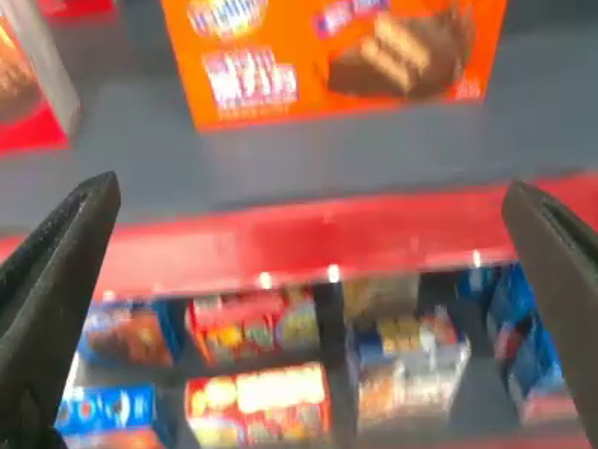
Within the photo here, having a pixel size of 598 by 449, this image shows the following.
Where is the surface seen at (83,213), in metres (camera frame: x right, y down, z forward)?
(-0.044, -0.002, 0.100)

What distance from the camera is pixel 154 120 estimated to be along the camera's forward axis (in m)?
0.301

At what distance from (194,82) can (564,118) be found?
0.202m

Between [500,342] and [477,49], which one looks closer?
[477,49]

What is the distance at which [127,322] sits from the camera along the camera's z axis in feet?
1.827

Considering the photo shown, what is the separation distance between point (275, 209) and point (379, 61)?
0.098 m

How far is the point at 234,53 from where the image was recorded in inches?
10.10

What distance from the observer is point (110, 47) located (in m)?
0.366

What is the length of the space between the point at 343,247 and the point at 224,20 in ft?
0.415

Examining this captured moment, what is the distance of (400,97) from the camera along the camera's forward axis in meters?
0.287

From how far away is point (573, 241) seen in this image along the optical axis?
0.105 metres

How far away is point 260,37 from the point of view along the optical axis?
251mm

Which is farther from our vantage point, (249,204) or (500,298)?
(500,298)

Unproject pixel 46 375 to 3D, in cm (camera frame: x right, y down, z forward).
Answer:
(-4.2, 2.5, 8.1)

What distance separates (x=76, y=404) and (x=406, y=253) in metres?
0.411

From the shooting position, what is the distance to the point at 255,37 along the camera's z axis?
0.251 m

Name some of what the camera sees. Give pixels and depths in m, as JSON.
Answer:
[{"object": "orange box", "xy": [332, 27], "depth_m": 0.252}]
